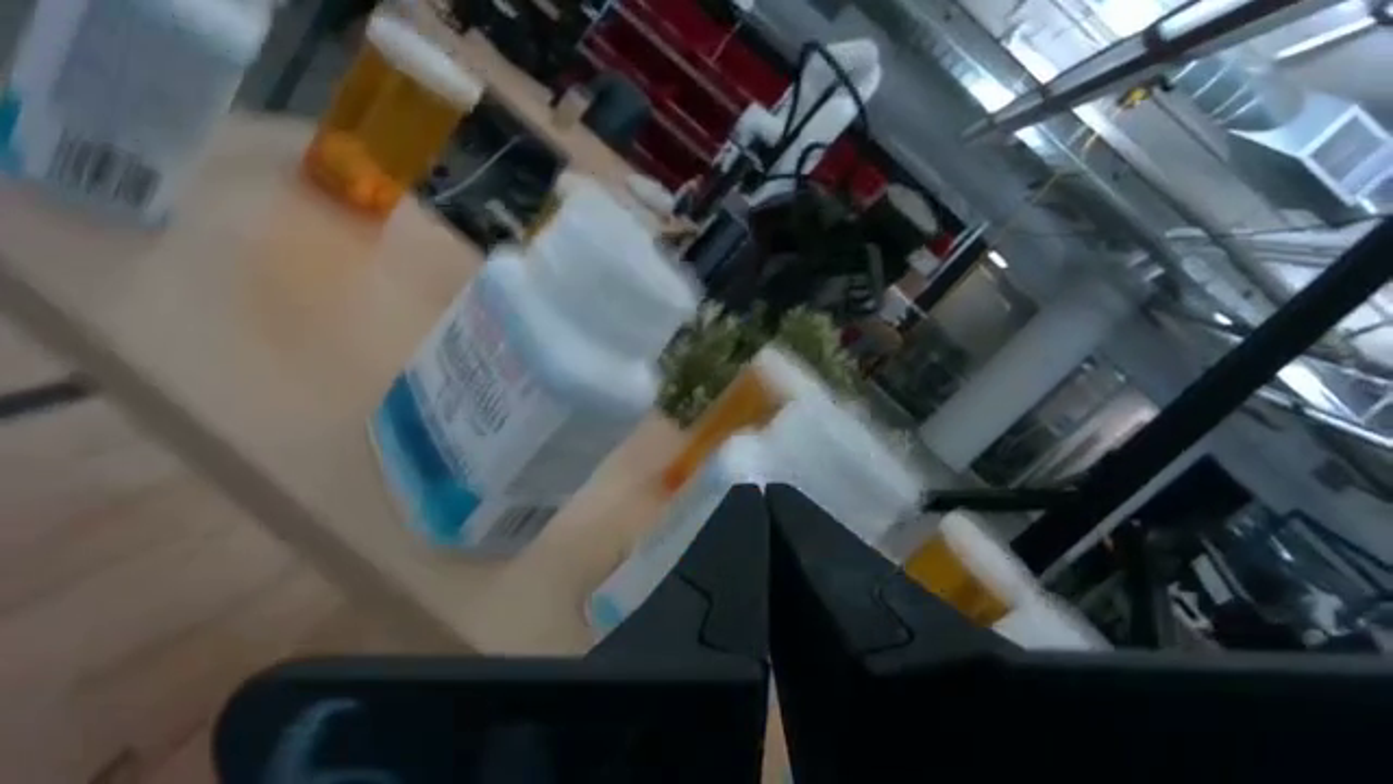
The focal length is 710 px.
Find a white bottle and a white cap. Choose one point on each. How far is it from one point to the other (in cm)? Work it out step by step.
White bottle: pixel (525, 390), depth ≈ 16.1 cm
White cap: pixel (606, 279), depth ≈ 16.1 cm
Offset across the image ≈ 3.1 cm
Depth offset = 16.1 - 16.1 = 0.0 cm
Distance = sqrt(offset across the image^2 + depth offset^2) = sqrt(3.1^2 + 0.0^2) = 3.1 cm
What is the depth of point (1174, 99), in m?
3.447
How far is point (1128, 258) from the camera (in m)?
3.933
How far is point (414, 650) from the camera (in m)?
0.161
